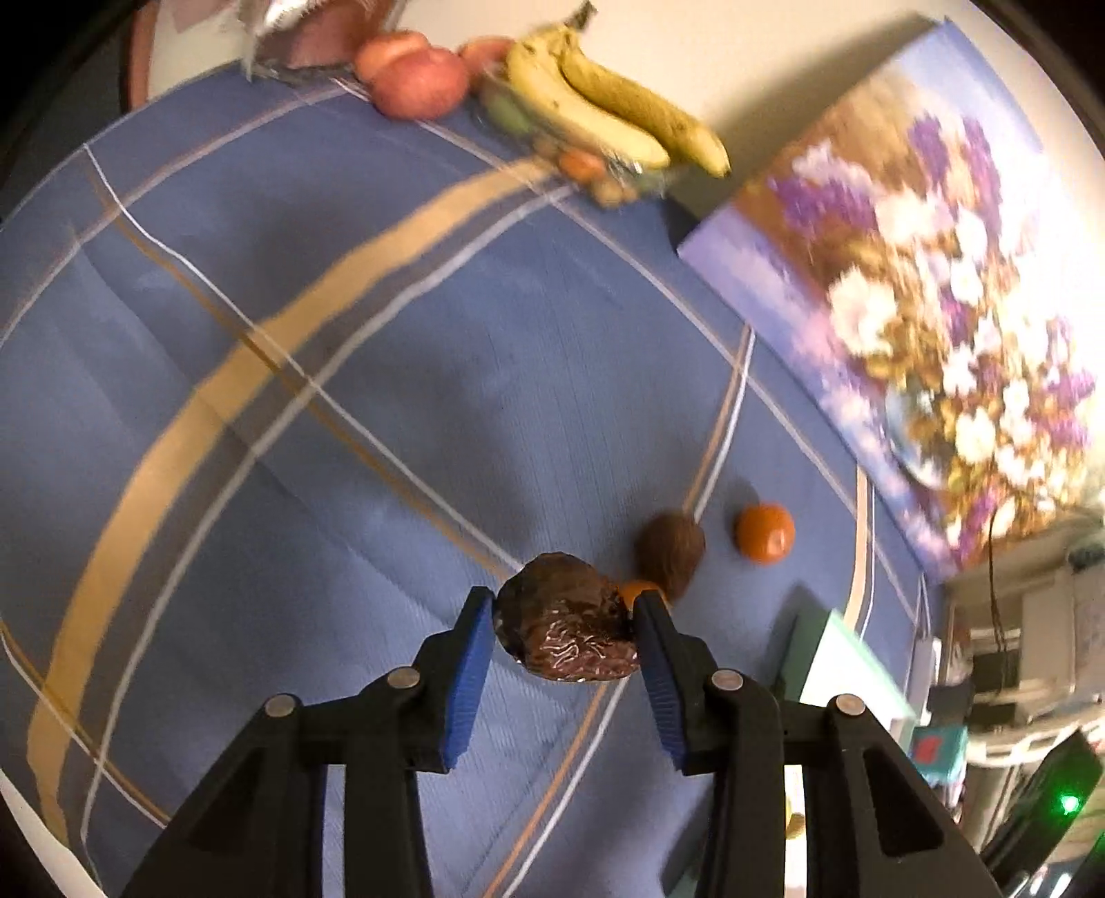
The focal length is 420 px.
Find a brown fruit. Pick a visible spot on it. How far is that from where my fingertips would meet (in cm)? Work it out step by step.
Where the fingertips would meet: at (557, 595), depth ~ 13.1 cm
Brown fruit: at (669, 550), depth ~ 19.8 cm
Ahead = object depth - fingertip depth = 19.8 - 13.1 = 6.7 cm
Right of the fingertips ~ 5.3 cm
Down from the fingertips ~ -0.3 cm
Total distance = sqrt(ahead**2 + right**2 + down**2) = sqrt(6.7**2 + 5.3**2 + (-0.3)**2) = 8.5 cm
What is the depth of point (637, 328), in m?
0.258
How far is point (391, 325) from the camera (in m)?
0.185
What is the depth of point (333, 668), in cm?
13.8
